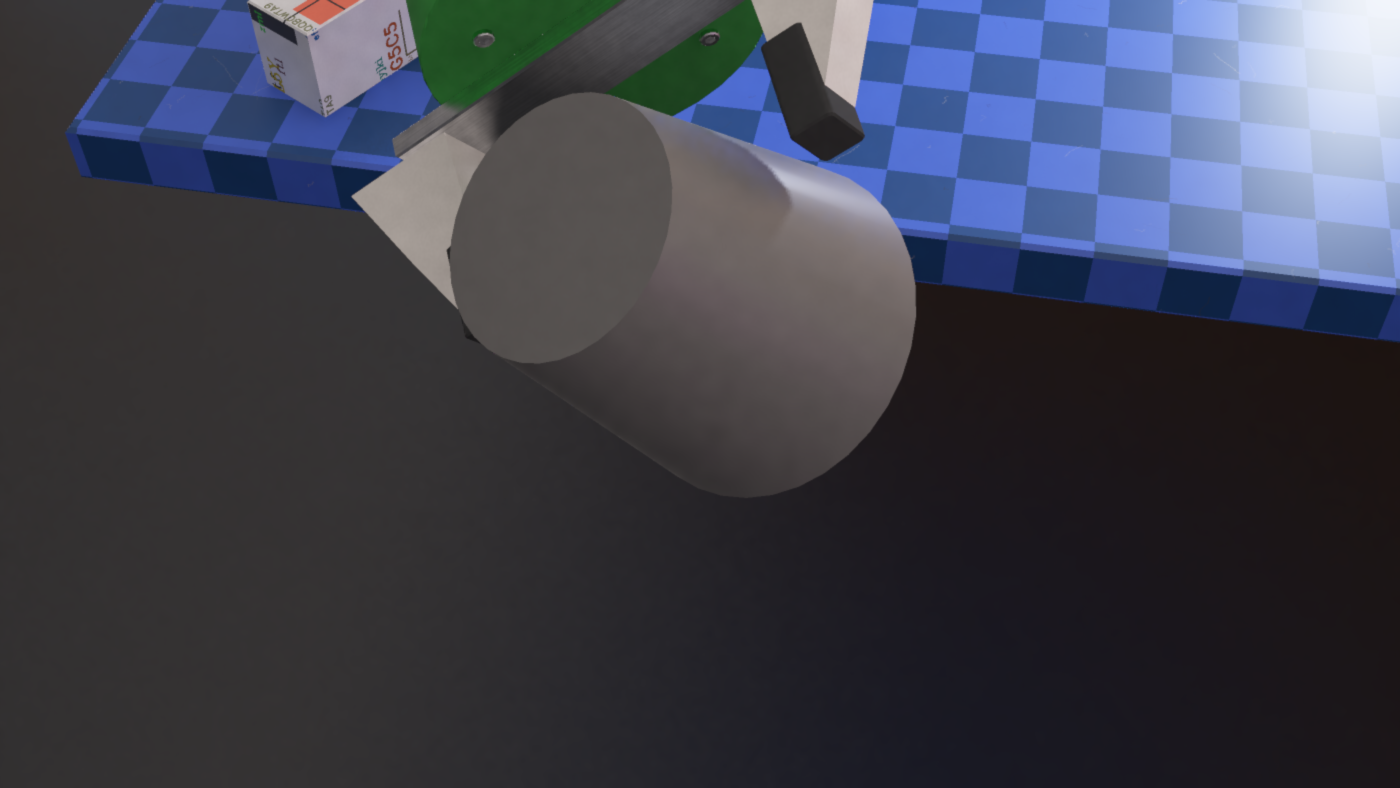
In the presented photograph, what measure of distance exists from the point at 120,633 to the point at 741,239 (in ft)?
4.748

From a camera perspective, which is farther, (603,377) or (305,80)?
(305,80)

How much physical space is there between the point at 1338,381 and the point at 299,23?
1405 mm

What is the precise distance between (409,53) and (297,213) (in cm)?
129.9

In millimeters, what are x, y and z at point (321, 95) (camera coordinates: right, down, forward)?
(-168, -133, 759)

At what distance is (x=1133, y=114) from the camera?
0.763 meters

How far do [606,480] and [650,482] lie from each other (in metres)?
0.046

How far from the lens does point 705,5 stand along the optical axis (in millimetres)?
390

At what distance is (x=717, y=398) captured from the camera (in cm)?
35.1

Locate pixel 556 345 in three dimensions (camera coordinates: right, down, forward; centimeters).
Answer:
(-2.8, -0.9, 33.2)

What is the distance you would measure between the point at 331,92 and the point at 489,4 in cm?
40.4

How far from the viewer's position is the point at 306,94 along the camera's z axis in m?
0.767

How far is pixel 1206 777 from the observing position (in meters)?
1.526

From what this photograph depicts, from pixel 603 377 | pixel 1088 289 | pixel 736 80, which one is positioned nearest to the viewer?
pixel 603 377

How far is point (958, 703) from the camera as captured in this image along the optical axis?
1580 mm

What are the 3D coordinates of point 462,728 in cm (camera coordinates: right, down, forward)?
(-21.8, 30.7, 157.0)

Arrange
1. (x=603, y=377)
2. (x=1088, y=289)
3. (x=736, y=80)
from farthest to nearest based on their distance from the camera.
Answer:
(x=736, y=80) → (x=1088, y=289) → (x=603, y=377)

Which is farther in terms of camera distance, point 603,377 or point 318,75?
point 318,75

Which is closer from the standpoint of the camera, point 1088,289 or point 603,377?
point 603,377

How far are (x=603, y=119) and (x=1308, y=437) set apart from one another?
5.230ft

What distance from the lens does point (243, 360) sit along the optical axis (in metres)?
1.883

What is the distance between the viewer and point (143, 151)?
767mm

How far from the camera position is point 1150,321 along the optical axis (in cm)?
190.4
